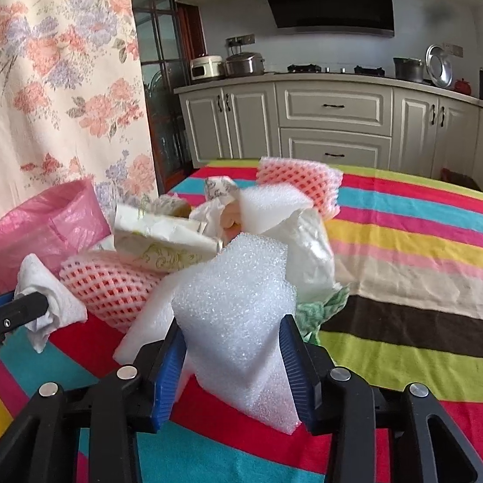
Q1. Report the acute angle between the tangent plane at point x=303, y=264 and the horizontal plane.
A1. 42°.

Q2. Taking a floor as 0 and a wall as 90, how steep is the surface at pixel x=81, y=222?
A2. 90°.

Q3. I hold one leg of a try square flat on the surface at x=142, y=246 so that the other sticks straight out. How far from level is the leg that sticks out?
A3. 6°.

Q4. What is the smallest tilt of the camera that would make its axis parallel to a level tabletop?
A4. 34°.

